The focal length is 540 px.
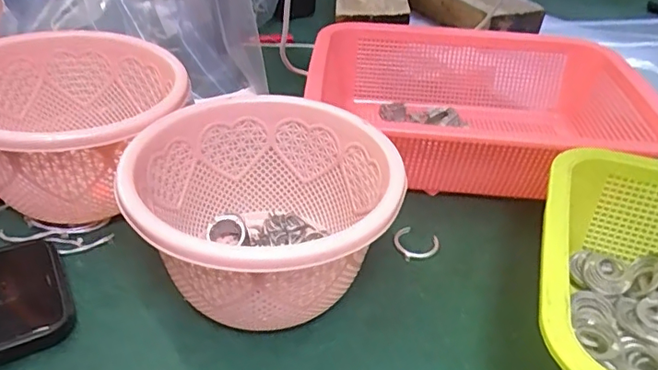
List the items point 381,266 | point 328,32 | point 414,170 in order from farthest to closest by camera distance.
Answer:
point 328,32, point 414,170, point 381,266

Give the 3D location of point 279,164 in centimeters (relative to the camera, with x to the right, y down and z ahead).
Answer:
(-3.4, -1.4, 37.4)

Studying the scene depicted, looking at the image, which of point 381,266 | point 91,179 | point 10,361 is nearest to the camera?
point 10,361

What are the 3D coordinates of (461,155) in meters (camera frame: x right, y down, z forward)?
(0.094, -0.021, 0.383)

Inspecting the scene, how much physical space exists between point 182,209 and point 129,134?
0.196ft

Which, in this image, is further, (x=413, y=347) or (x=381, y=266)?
(x=381, y=266)

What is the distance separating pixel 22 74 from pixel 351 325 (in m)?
0.283

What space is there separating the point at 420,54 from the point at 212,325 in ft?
1.058

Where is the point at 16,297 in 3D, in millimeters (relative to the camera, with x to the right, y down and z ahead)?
(-177, 64, 305)

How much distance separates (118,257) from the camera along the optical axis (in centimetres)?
35.0

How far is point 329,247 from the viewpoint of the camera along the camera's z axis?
244 mm

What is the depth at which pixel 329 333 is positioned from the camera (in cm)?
31.1

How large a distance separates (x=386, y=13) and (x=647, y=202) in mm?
373

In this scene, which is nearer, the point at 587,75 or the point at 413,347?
the point at 413,347

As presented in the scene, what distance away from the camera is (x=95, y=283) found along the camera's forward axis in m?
0.332

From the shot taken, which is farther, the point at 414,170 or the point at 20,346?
the point at 414,170

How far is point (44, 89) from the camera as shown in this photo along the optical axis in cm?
39.4

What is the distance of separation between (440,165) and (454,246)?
0.197ft

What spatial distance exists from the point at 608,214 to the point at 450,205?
0.111 metres

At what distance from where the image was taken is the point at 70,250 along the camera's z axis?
13.68 inches

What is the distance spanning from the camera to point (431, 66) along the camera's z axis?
0.518m

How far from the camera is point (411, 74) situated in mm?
520

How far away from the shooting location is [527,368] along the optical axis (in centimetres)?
29.7
